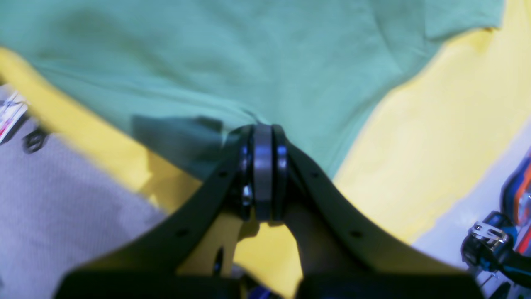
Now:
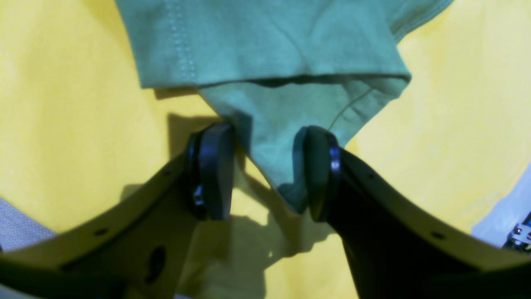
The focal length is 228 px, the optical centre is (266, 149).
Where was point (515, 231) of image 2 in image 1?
[475, 228]
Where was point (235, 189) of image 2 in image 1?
hidden
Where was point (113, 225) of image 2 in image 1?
on the gripper
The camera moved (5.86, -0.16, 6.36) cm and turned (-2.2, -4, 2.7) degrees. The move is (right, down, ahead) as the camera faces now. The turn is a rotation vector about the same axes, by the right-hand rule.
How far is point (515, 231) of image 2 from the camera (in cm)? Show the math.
In image 1: (475, 228)
Lens distortion: too large to triangulate
Estimated depth ≈ 26.2 cm
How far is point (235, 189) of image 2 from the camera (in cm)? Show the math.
In image 1: hidden, so can't triangulate
Estimated depth ≈ 13.6 cm
